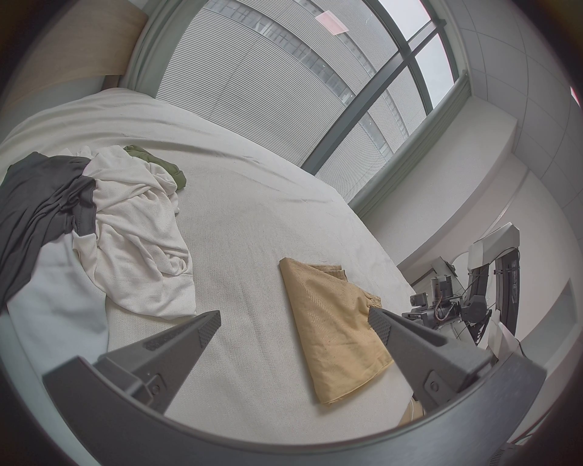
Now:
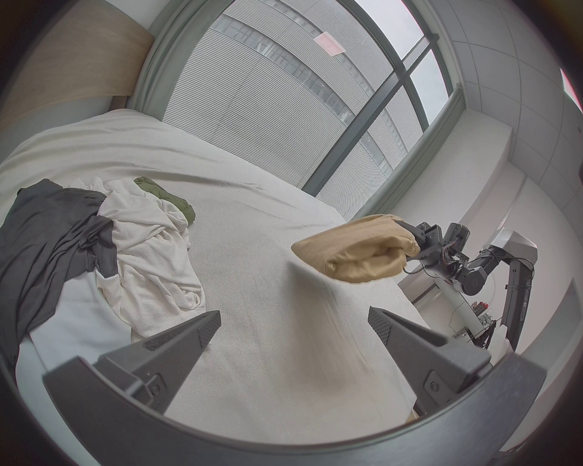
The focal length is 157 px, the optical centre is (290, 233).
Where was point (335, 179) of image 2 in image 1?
[335, 158]
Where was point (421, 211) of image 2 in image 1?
[421, 195]
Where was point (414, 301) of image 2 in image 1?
[412, 284]
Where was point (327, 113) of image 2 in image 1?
[328, 89]
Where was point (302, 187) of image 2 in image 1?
[301, 166]
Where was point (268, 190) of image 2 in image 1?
[266, 164]
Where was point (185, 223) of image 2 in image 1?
[174, 185]
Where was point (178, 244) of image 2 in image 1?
[165, 205]
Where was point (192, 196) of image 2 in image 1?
[184, 163]
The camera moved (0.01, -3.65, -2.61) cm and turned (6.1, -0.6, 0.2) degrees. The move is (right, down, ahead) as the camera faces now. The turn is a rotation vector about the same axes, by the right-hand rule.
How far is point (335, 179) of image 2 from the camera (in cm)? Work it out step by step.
In image 1: (335, 158)
Lens distortion: too large to triangulate
Estimated depth: about 145.7 cm
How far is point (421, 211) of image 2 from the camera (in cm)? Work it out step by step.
In image 1: (421, 195)
Lens distortion: too large to triangulate
Estimated depth: about 153.7 cm
